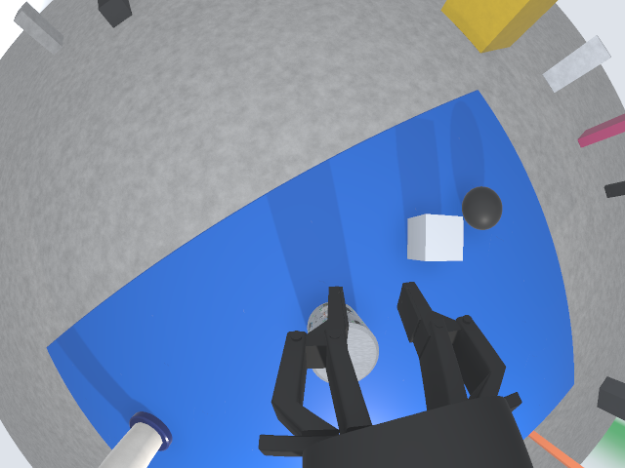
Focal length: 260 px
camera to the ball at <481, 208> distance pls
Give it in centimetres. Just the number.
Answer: 31
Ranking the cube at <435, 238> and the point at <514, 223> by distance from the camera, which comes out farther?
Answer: point at <514, 223>
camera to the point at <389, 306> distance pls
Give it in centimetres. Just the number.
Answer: 36
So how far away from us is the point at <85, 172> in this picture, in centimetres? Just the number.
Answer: 98
